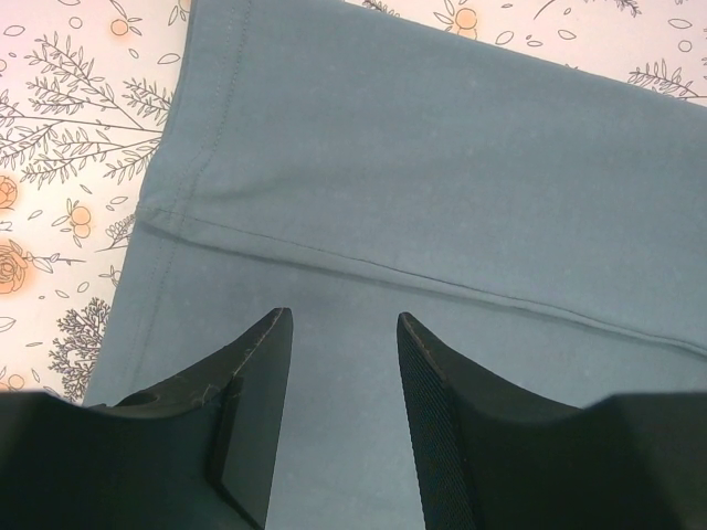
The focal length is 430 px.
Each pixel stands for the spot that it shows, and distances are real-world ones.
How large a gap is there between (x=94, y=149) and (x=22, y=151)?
0.038m

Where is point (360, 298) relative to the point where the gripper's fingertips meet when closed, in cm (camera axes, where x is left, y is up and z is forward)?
(-1.0, 0.3, 7.5)

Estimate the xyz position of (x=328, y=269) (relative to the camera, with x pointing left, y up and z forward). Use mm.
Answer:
(8, 0, 223)

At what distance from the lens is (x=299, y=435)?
0.755 feet

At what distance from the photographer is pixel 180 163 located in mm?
216

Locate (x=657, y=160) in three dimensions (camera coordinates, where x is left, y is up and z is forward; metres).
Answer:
(-0.157, 0.055, 0.215)

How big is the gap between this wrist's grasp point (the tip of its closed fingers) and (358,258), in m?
0.077

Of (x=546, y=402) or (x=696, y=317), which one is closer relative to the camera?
(x=546, y=402)

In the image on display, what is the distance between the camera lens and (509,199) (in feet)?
0.716

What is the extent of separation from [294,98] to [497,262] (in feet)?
0.432

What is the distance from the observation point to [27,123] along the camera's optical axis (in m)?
0.220

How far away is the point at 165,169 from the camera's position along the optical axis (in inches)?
8.37

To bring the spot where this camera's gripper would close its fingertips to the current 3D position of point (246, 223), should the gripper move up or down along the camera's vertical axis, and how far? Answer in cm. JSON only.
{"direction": "up", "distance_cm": 4.1}

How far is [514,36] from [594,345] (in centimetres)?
16.2

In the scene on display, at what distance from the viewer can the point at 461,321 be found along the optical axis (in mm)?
224

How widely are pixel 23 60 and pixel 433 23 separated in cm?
20.8

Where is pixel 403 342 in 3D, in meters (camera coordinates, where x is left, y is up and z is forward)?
(-0.017, -0.022, 0.127)

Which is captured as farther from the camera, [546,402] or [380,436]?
[380,436]

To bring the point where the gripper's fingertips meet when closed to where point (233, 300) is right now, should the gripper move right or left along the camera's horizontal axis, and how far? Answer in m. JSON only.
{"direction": "left", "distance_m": 0.056}

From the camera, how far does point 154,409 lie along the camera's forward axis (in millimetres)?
66

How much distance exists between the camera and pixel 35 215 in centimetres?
22.4

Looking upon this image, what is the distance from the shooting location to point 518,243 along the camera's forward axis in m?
0.220

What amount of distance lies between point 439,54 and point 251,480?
0.674 feet

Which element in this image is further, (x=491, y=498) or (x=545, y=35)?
(x=545, y=35)

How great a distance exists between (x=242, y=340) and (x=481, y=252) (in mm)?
147
